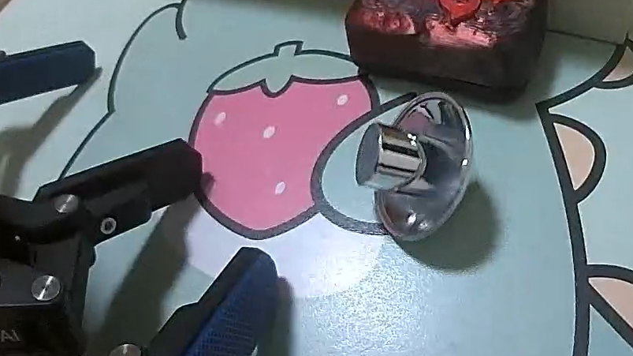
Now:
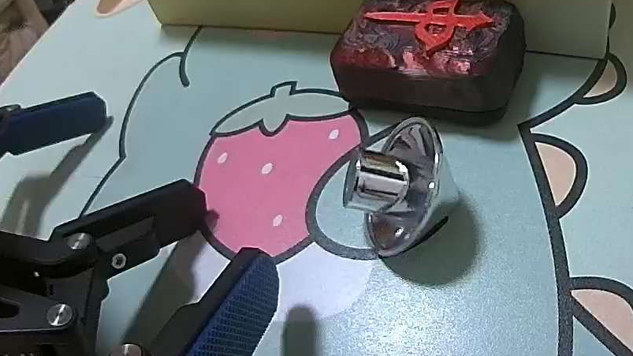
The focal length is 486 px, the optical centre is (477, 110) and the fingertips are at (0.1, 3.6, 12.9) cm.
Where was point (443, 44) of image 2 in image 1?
[468, 14]
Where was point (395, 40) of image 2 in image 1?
[417, 6]
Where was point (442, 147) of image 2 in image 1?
[470, 125]
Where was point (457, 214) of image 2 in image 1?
[473, 193]
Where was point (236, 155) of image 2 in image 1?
[235, 115]
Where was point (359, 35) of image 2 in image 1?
out of view
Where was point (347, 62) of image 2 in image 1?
[364, 26]
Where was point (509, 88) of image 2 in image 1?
[530, 65]
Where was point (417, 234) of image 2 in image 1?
[441, 222]
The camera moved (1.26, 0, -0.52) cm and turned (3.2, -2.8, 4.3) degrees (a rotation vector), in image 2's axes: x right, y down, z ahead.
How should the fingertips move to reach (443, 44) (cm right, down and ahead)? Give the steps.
In image 1: (468, 14)
Lens distortion: small
Without the rotation = (468, 14) rotated by (-3.2, 2.8, -4.3) degrees = (486, 42)
Parallax in x = 486 - 443 = 43 px
Pixels from centre = 486 - 477 = 9 px
Depth = (focal length * move right - pixels from centre * move ahead) / parallax = (486 * 1.26 - 9 * (-0.52)) / 43 = (612.36 - (-4.68)) / 43 = 617.04 / 43 = 14.3 cm
Right of the camera = (x - centre x) * depth / focal length = (443 - 477) * 14.3 / 486 = -1.0 cm
Down from the camera = (y - centre y) * depth / focal length = (44 - 110) * 14.3 / 486 = -1.9 cm
Offset = (right, down, depth) - fingertips = (-1.0, -1.9, 14.3) - (0.1, 3.6, 12.9) = (-1.1, -5.5, 1.4) cm
Would the fingertips close on that exact spot? no
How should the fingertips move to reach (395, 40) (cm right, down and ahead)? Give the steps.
In image 1: (417, 6)
Lens distortion: small
Without the rotation = (417, 6) rotated by (-3.2, 2.8, -4.3) degrees = (435, 38)
Parallax in x = 435 - 395 = 40 px
Pixels from centre = 435 - 477 = -42 px
Depth = (focal length * move right - pixels from centre * move ahead) / parallax = (486 * 1.26 - (-42) * (-0.52)) / 40 = (612.36 - 21.84) / 40 = 590.52 / 40 = 14.8 cm
Right of the camera = (x - centre x) * depth / focal length = (395 - 477) * 14.8 / 486 = -2.5 cm
Down from the camera = (y - centre y) * depth / focal length = (40 - 110) * 14.8 / 486 = -2.1 cm
Offset = (right, down, depth) - fingertips = (-2.5, -2.1, 14.8) - (0.1, 3.6, 12.9) = (-2.6, -5.7, 1.9) cm
Would the fingertips close on that exact spot? no
